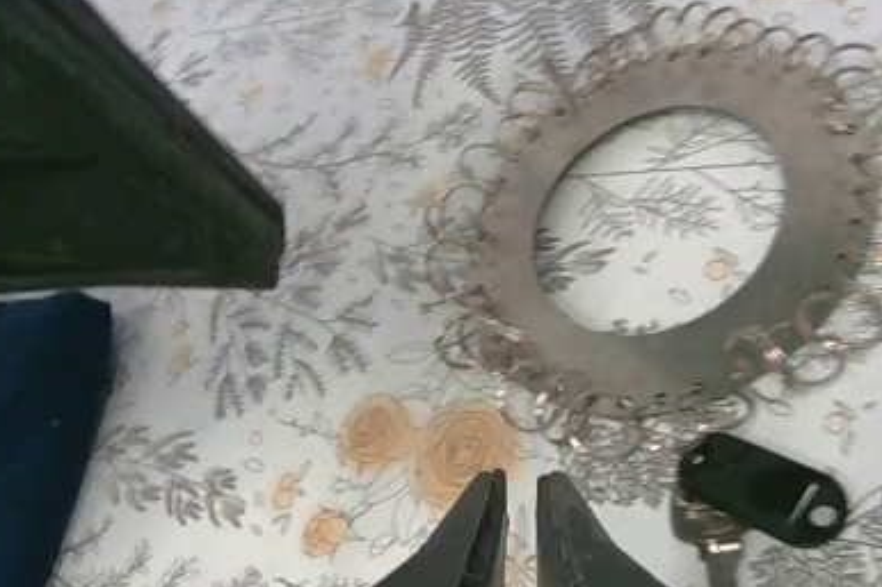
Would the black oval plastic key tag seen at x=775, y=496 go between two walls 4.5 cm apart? yep
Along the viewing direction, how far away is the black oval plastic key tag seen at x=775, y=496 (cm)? 23.8 cm
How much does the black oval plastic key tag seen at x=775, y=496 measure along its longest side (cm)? 4.7 cm
